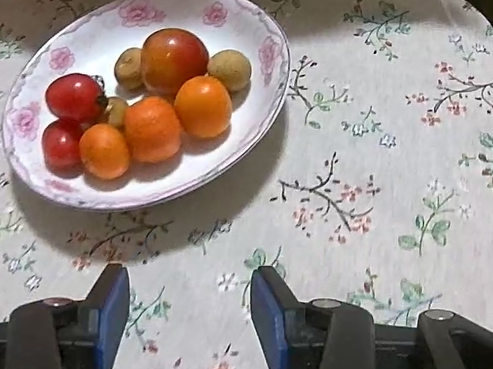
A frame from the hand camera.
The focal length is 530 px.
### Before I do anything, I need to know how wide the orange at pixel x=153, y=130 is. In centimetres, please.
2.9 centimetres wide.

### Measure the straight-line distance from the floral white plate at pixel x=227, y=23 to the orange at pixel x=153, y=130. In centimetres, please.
Estimated: 10.9 centimetres.

### Which is the more distant of the orange at pixel x=153, y=130 and the floral white plate?
That would be the floral white plate.

